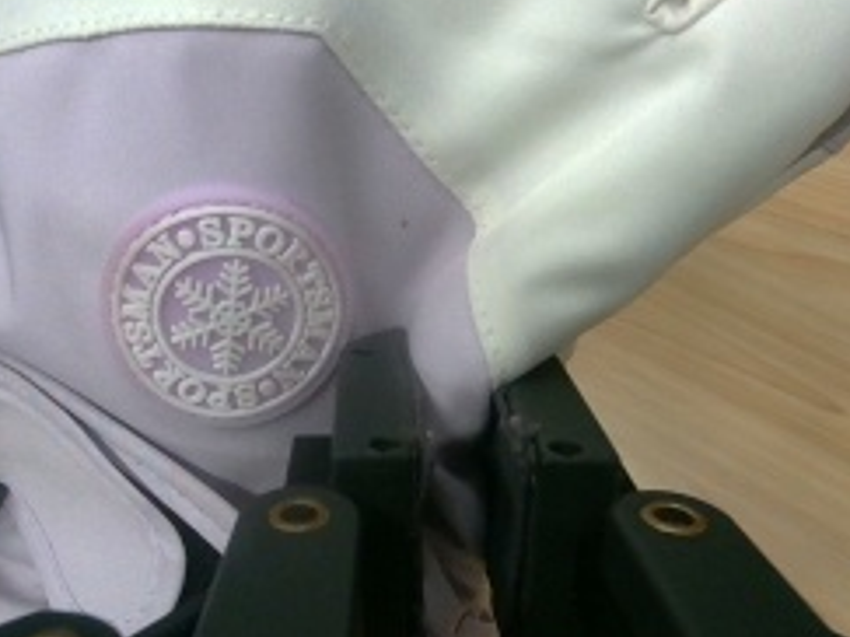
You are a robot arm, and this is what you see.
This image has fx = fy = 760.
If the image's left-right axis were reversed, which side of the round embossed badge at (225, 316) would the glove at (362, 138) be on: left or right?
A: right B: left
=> B
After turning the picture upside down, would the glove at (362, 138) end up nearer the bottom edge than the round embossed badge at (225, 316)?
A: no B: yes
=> B
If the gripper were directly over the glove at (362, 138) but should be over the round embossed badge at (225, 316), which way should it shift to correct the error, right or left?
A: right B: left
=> B
